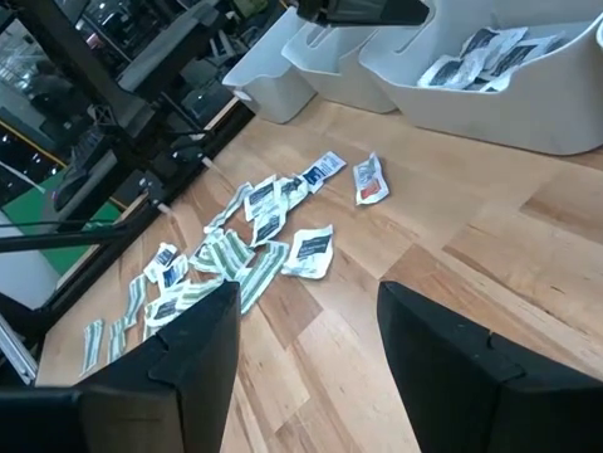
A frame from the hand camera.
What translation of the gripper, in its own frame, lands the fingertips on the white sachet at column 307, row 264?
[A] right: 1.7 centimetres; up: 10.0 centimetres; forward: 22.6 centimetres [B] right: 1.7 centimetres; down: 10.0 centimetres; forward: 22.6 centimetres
[B] right: 1.7 centimetres; down: 10.0 centimetres; forward: 22.6 centimetres
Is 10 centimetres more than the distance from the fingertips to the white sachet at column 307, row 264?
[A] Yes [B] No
[B] No
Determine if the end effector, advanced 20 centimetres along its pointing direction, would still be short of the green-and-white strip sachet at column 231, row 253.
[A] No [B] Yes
[B] Yes
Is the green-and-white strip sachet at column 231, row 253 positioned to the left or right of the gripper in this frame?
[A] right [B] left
[B] left
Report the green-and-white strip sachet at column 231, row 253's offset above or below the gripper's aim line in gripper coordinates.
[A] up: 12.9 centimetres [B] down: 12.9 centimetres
[B] down: 12.9 centimetres
